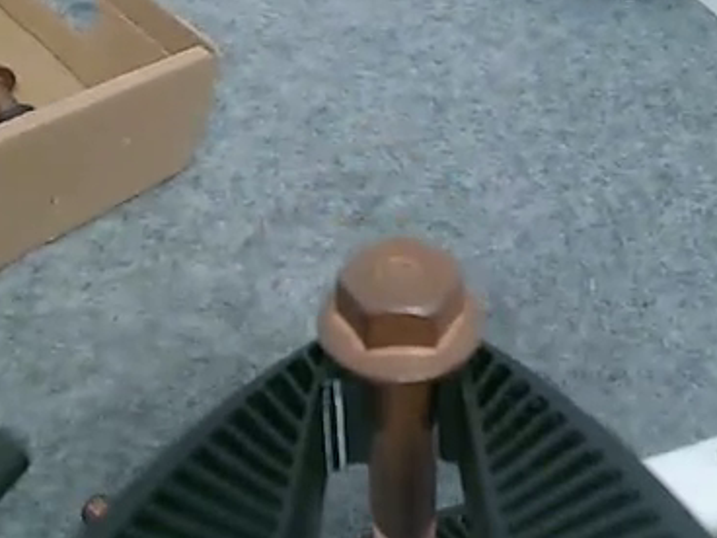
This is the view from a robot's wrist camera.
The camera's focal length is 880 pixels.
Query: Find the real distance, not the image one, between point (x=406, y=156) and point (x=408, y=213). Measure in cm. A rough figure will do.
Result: Estimated: 4 cm.
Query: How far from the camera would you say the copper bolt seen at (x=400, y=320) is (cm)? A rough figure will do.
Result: The camera is 12 cm from the copper bolt seen at (x=400, y=320).
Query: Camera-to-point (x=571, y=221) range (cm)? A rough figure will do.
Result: The camera is 45 cm from point (x=571, y=221).
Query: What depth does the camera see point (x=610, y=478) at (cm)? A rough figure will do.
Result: The depth is 10 cm.
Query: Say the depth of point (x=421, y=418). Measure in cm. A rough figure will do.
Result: It's 12 cm away.
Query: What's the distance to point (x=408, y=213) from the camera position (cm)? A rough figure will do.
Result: It's 42 cm away.
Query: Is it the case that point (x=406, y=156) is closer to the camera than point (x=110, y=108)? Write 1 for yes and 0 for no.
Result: 0
